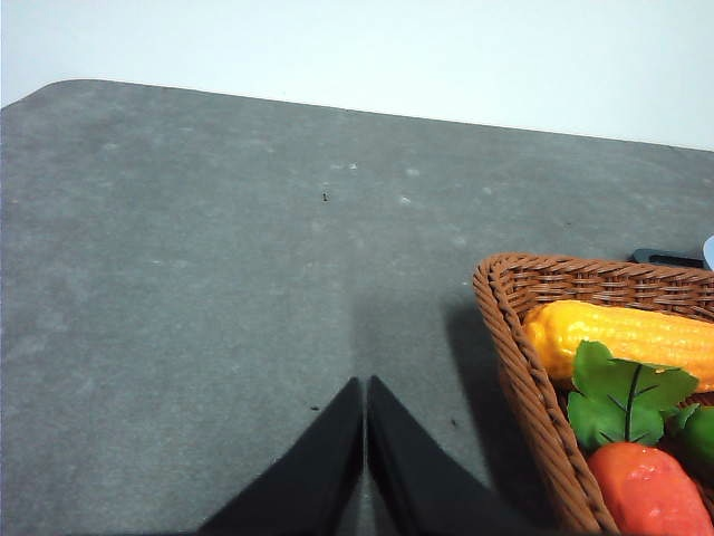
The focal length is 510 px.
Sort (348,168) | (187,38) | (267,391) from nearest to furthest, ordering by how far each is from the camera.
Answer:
(267,391), (348,168), (187,38)

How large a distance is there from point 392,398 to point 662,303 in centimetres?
26.6

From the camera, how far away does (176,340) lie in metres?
0.297

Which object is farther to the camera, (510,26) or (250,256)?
(510,26)

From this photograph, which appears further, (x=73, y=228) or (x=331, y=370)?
(x=73, y=228)

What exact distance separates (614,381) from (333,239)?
0.817ft

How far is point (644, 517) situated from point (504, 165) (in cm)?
48.2

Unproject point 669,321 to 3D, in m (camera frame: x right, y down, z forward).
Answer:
(0.163, 0.029, 0.278)

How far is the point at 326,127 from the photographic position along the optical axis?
0.643m

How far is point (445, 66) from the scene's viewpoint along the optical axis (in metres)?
0.697

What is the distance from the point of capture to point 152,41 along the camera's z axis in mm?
658

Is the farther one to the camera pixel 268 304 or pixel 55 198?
pixel 55 198

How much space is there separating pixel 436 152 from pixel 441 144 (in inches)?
1.15

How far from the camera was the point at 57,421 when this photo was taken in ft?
0.789

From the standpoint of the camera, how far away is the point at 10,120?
52.4cm

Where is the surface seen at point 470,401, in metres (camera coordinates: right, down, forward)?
(0.056, 0.076, 0.288)

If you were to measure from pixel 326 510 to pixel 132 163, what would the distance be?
0.480 m

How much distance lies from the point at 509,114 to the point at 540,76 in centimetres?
6.3

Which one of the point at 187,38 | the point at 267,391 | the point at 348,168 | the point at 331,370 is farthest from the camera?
the point at 187,38

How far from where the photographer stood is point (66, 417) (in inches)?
9.59

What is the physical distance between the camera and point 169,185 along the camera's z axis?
17.80 inches

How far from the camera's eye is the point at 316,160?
1.807ft

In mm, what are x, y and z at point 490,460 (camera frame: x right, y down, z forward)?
(60, 97, 256)
